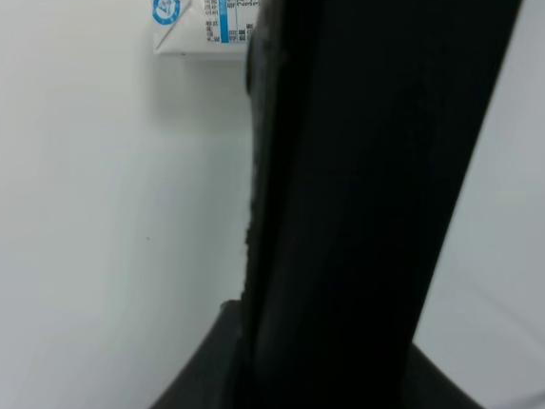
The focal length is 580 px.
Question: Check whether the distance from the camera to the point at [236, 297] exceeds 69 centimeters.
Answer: no

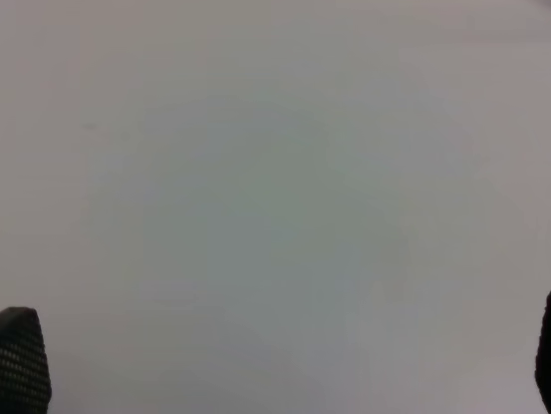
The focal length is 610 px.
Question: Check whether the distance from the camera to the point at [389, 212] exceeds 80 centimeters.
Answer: no

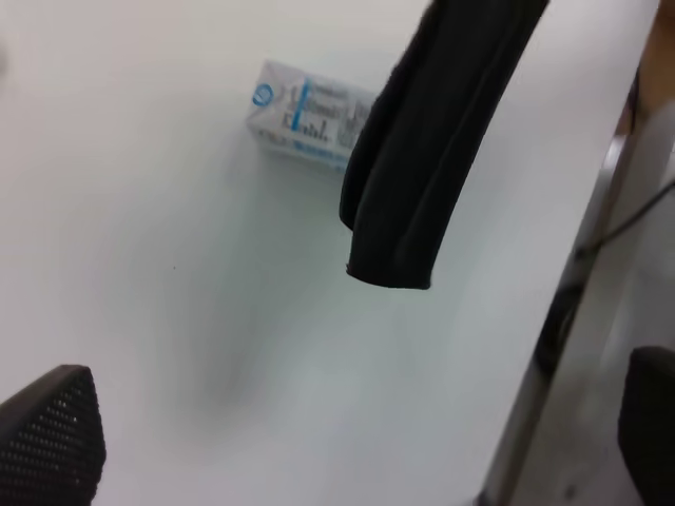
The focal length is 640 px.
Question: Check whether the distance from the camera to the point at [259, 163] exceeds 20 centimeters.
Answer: yes

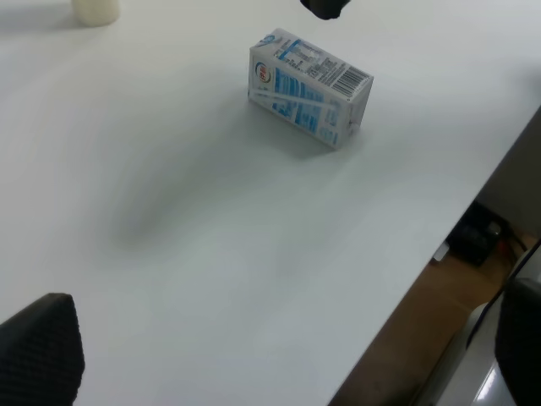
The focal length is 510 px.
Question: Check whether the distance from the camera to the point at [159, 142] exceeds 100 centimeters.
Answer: no

